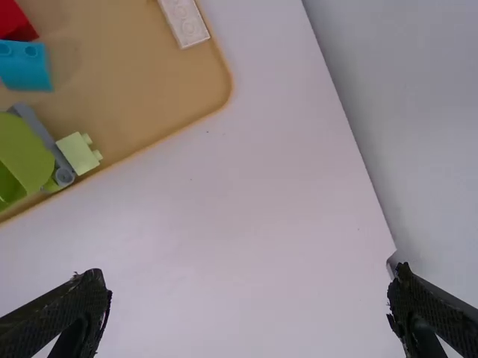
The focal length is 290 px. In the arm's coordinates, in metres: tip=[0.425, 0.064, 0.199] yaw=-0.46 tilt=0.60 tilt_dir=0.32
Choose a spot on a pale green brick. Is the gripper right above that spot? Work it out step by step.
Pale green brick: pixel (78, 153)
Spot straight below the gripper: (150, 206)
Offset right in the picture ≈ -0.061 m
Offset up in the picture ≈ 0.051 m
Picture right, in the arm's axes = (cos(yaw), sin(yaw)) = (cos(-0.46), sin(-0.46)) = (0.896, -0.444)
Picture up, in the arm's axes = (-sin(yaw), cos(yaw)) = (0.444, 0.896)
Move = offset right × picture right + offset up × picture up = -0.061 × (0.896, -0.444) + 0.051 × (0.444, 0.896) = (-0.032, 0.073) m
Goal = tip + move = (0.425, 0.064) + (-0.032, 0.073) = (0.393, 0.137) m
Distance to move = √((-0.032)² + 0.073²) = 0.080 m
Lined up (within 0.02 m)? 0.080 ≥ 0.02, so no
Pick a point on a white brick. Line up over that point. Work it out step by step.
White brick: pixel (184, 22)
Spot straight below the gripper: (150, 206)
Offset right in the picture ≈ 0.033 m
Offset up in the picture ≈ 0.181 m
Picture right, in the arm's axes = (cos(yaw), sin(yaw)) = (cos(-0.46), sin(-0.46)) = (0.896, -0.444)
Picture up, in the arm's axes = (-sin(yaw), cos(yaw)) = (0.444, 0.896)
Move = offset right × picture right + offset up × picture up = 0.033 × (0.896, -0.444) + 0.181 × (0.444, 0.896) = (0.110, 0.148) m
Goal = tip + move = (0.425, 0.064) + (0.110, 0.148) = (0.535, 0.212) m
Distance to move = √(0.110² + 0.148²) = 0.184 m
Lined up before the move (within 0.02 m)? 0.184 ≥ 0.02, so no
